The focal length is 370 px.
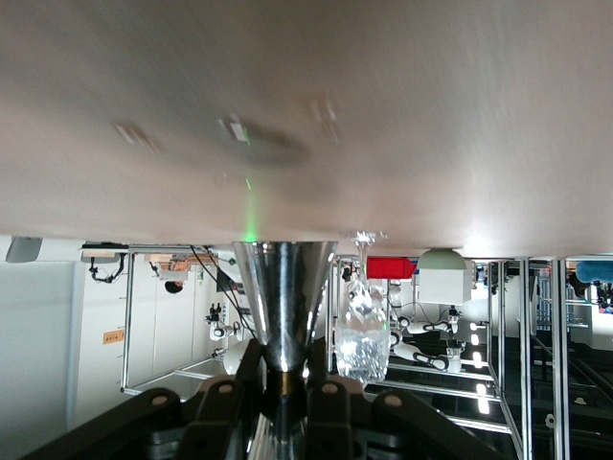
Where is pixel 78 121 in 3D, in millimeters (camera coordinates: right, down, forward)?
(-68, -33, 107)

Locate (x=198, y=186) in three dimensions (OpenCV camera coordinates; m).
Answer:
(-0.060, -0.026, 0.201)

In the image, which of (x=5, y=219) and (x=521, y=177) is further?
(x=5, y=219)

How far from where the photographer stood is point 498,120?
0.101m

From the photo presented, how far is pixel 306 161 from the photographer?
0.146 m

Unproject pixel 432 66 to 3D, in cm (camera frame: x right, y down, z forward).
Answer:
(2.5, -3.3, 7.4)

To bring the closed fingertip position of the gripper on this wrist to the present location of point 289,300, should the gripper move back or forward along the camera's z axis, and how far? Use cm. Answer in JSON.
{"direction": "back", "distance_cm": 3.5}

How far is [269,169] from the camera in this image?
16.0 cm

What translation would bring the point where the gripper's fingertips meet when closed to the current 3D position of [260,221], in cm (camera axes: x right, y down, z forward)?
(-4.1, -7.5, 22.4)

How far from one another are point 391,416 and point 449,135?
85 mm

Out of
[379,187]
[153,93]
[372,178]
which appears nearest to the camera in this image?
[153,93]

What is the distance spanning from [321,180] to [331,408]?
0.108 metres

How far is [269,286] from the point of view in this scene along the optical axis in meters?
0.129

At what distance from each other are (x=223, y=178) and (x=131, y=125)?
7.1cm

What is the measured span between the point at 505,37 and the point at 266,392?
0.426 feet

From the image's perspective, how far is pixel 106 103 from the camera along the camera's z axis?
95 millimetres

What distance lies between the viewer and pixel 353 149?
131 millimetres

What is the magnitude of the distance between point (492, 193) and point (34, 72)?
0.666 feet

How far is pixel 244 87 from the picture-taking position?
3.35 inches

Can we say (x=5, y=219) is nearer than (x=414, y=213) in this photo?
No

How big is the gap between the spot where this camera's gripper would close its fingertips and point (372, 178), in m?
0.097

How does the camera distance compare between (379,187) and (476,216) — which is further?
(476,216)

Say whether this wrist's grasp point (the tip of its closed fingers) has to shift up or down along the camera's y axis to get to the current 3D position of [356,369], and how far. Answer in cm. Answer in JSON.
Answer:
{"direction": "down", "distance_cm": 12.0}

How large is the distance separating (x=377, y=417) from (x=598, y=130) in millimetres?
105

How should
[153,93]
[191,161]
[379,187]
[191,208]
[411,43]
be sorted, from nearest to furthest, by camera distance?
1. [411,43]
2. [153,93]
3. [191,161]
4. [379,187]
5. [191,208]

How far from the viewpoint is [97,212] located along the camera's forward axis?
1.060 feet

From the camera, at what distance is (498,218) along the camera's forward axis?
0.319 meters
